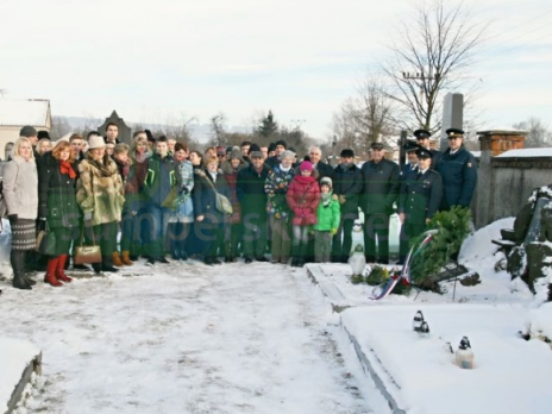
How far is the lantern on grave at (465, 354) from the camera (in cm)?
401.6
